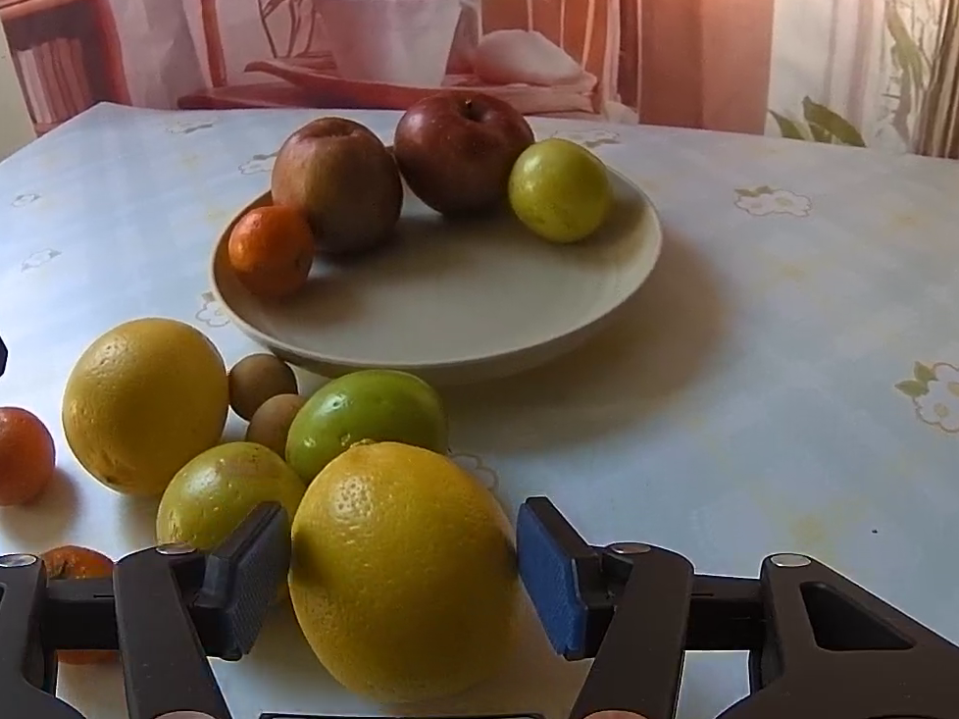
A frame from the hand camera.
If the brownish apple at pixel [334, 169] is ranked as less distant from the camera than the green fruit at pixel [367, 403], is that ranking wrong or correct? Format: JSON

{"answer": "wrong"}

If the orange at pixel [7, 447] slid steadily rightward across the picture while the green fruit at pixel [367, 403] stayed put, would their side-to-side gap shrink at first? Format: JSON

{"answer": "yes"}

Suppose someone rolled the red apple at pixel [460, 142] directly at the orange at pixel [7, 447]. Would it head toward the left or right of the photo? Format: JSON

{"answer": "left"}

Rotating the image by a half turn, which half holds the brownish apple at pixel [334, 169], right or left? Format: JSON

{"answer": "right"}

